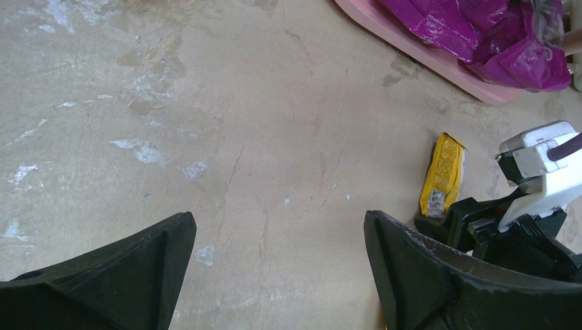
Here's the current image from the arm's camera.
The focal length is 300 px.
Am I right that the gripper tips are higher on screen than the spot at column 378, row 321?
yes
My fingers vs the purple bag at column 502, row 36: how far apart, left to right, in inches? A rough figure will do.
right 9 in
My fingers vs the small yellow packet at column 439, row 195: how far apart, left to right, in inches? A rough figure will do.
right 7 in
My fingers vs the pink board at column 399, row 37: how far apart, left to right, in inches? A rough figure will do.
right 5 in
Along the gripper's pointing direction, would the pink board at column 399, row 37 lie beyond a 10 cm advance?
yes
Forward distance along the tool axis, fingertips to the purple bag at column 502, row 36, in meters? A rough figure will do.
roughly 0.24 m
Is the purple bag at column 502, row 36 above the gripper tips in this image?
yes
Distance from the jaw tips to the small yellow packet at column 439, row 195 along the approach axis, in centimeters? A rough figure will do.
roughly 13 cm
